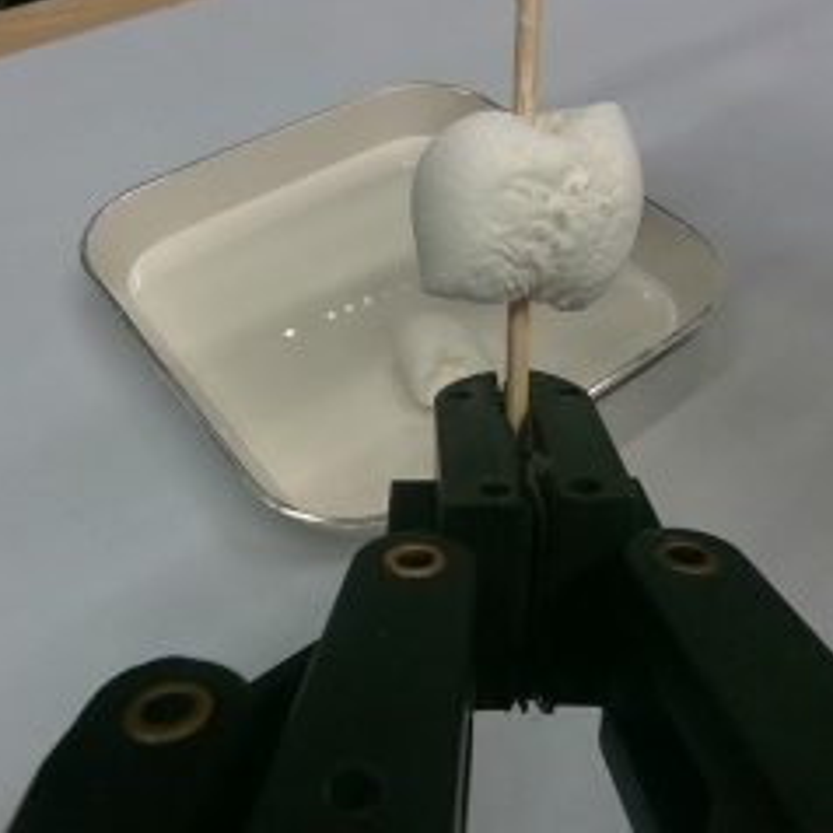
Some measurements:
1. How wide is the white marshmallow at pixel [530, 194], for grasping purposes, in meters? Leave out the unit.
0.023
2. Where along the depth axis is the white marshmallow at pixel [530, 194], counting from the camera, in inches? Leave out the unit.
3.9
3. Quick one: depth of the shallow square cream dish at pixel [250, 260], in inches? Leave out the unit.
9.7
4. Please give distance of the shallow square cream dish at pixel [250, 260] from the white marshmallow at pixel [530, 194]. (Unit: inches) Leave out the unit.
6.5
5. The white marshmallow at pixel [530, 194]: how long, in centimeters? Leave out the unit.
3.2
